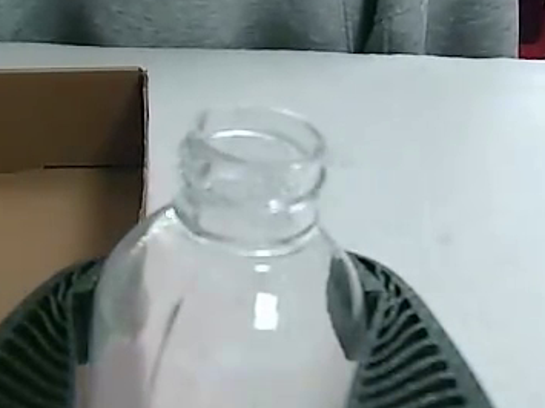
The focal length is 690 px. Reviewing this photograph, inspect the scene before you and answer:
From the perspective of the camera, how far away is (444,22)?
61.6cm

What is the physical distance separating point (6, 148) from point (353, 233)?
20.2 cm

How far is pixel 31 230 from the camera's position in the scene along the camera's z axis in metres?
0.369

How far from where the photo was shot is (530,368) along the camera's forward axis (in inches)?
12.09

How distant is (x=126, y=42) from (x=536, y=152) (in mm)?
331

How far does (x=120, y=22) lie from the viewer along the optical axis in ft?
1.850

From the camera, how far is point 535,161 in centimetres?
45.6

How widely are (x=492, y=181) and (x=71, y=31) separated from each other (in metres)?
0.360

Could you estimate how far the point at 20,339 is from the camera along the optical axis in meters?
0.106

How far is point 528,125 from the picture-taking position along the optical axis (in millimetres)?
496

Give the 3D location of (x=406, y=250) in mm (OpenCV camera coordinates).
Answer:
(70, 24, 366)

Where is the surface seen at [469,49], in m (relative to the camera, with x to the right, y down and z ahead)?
(0.174, -0.137, 0.622)

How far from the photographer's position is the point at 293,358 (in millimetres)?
115

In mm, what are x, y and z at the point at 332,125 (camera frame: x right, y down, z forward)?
(41, -54, 475)

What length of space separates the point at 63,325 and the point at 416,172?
1.130 ft

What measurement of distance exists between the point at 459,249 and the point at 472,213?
36mm

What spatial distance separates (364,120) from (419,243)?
13.8 centimetres

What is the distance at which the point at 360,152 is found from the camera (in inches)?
17.57
